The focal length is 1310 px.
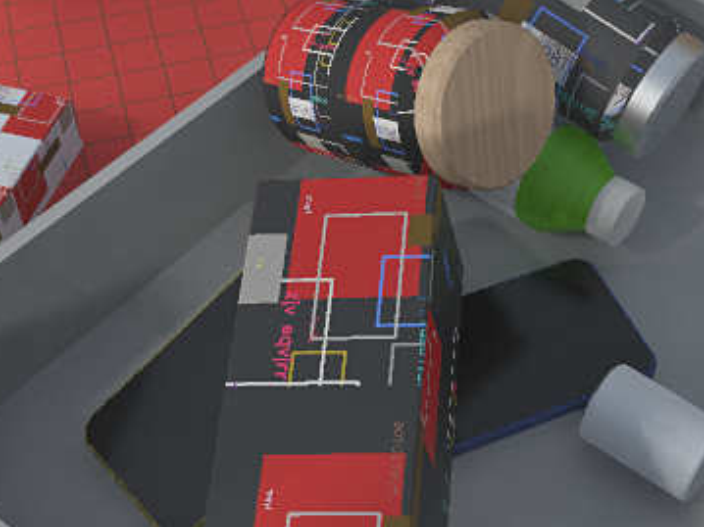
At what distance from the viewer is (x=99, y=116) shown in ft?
2.244

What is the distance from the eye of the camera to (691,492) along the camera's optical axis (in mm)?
513

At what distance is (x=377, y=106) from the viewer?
0.523 metres

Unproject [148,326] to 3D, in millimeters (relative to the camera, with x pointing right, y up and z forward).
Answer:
(-89, -28, 592)

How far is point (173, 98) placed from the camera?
69.1cm

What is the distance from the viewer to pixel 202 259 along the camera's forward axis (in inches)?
24.24

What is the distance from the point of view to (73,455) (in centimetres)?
55.0

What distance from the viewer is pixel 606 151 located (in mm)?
653

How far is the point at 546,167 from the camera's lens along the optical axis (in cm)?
58.2

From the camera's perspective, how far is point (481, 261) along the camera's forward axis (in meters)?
0.609
